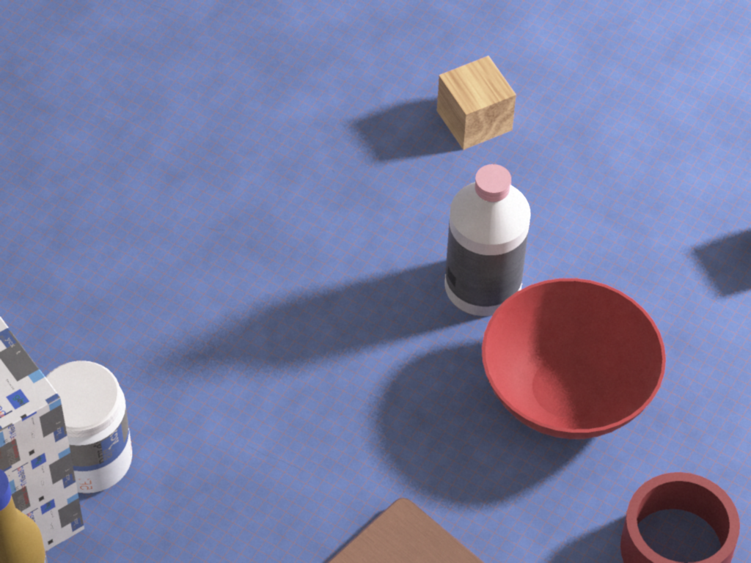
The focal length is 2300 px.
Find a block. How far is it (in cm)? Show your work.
Position in the image: (476, 102)
Endpoints: (461, 66), (490, 138)
Span in the image = sqrt((490 - 461)^2 + (138 - 66)^2) = 78 px
Physical span ≈ 7.3 cm
Distance = focal length * physical span / span in the image = 2300 * 7.3 / 78 = 215.3 cm
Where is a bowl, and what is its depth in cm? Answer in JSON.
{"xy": [573, 358], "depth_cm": 201.4}
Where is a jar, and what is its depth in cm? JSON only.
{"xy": [94, 424], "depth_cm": 185.1}
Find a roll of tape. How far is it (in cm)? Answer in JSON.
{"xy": [680, 498], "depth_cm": 191.8}
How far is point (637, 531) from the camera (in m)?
1.868
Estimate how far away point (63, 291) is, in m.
2.050
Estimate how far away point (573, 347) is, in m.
2.018
